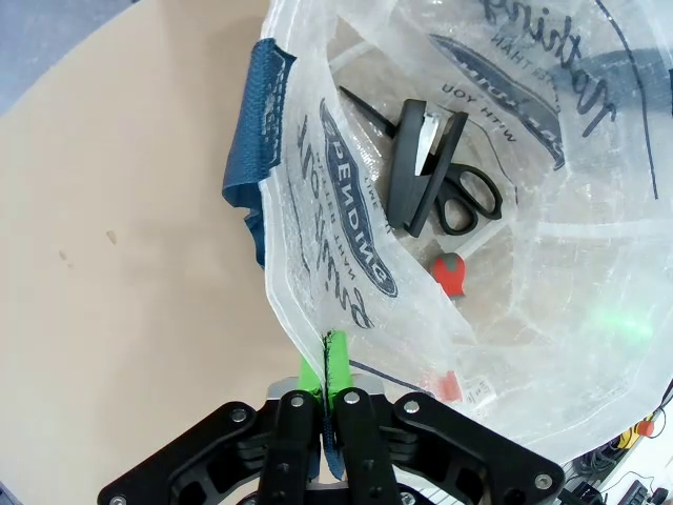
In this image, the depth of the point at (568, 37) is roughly 6.7 inches.
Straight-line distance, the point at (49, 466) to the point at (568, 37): 24.3 inches.
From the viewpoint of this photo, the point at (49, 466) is 11.9 inches away.
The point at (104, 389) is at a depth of 12.4 inches.
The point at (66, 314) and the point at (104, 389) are 3.3 inches apart.
